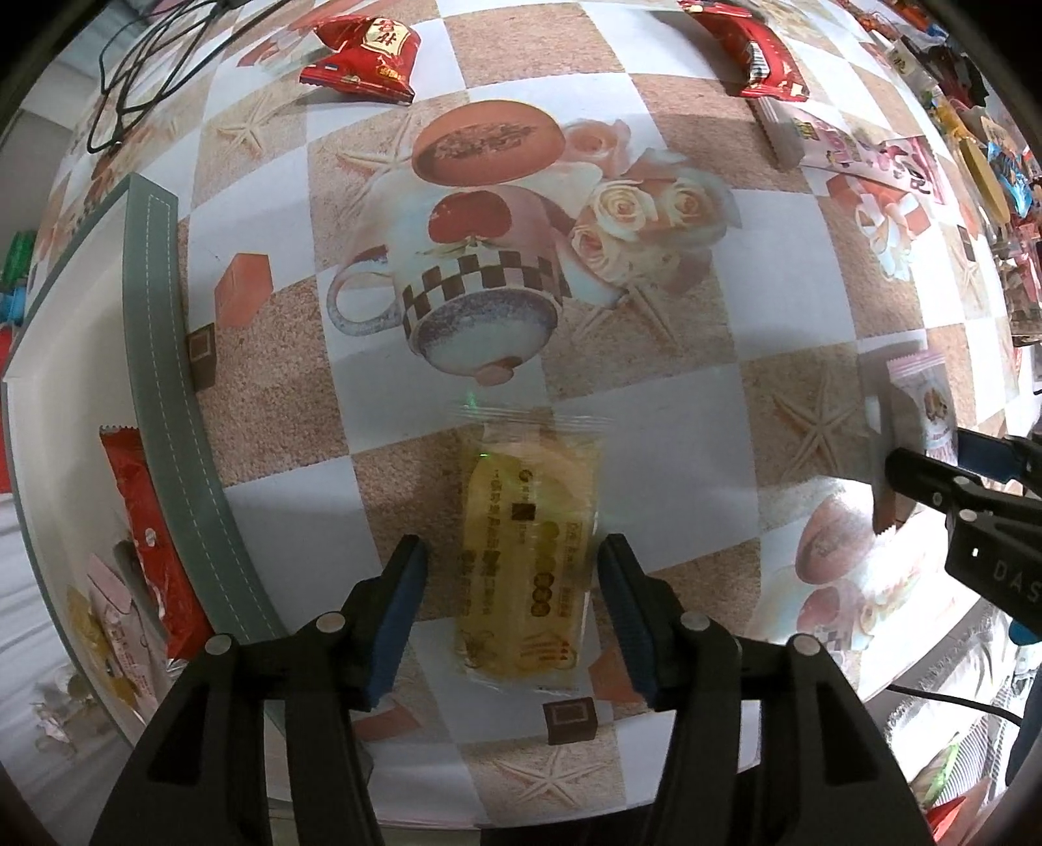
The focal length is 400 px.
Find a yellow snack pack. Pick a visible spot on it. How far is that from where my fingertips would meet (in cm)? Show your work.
Where the fingertips would meet: pixel (511, 547), depth ≈ 13.1 cm
Yellow snack pack: pixel (524, 559), depth ≈ 9.7 cm
Ahead = object depth - fingertip depth = 9.7 - 13.1 = -3.4 cm
Right of the fingertips ≈ 0.3 cm
Down from the fingertips ≈ -0.5 cm
Total distance = sqrt(ahead^2 + right^2 + down^2) = sqrt((-3.4)^2 + 0.3^2 + (-0.5)^2) = 3.4 cm
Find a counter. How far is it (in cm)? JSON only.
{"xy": [684, 416], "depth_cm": 9.8}
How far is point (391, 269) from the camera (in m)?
0.10
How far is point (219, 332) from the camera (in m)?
0.10
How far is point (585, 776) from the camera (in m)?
0.11
